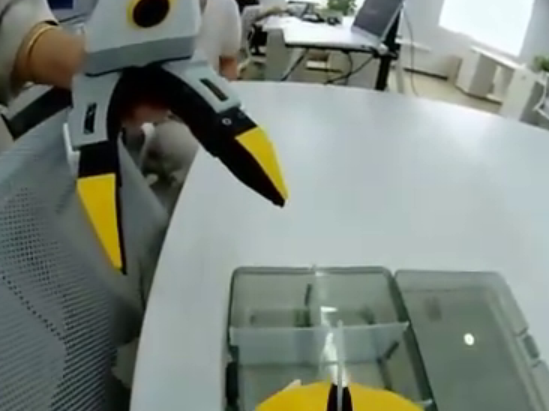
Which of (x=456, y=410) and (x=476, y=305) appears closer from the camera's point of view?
(x=456, y=410)

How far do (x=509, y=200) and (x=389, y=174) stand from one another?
197 mm

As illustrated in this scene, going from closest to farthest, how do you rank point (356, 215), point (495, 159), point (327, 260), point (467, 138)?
point (327, 260) → point (356, 215) → point (495, 159) → point (467, 138)

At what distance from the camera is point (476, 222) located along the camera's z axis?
33.7 cm

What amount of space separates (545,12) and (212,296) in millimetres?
6101

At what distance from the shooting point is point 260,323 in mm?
233

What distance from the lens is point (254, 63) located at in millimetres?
3396

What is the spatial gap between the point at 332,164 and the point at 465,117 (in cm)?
49.1

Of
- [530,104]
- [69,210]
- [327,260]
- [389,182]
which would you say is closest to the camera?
[69,210]

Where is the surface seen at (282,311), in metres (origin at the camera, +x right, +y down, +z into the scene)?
(0.005, 0.083, 0.242)

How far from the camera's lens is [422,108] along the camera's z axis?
2.192 feet

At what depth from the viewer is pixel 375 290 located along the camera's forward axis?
0.741 ft

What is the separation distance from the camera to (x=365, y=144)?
1.583 feet

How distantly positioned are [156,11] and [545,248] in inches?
18.72

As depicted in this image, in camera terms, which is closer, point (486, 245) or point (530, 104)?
point (486, 245)

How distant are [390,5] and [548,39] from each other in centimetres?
531.5

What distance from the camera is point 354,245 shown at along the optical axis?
0.303 meters

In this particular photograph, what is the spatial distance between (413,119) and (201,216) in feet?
1.597

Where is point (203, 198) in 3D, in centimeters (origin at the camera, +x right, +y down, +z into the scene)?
(-8.3, -0.9, 36.1)

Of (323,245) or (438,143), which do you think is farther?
(438,143)

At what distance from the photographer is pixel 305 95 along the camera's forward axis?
66.8cm

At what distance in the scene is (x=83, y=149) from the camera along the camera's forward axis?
144 millimetres

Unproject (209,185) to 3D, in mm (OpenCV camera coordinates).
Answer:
(-80, -25, 383)
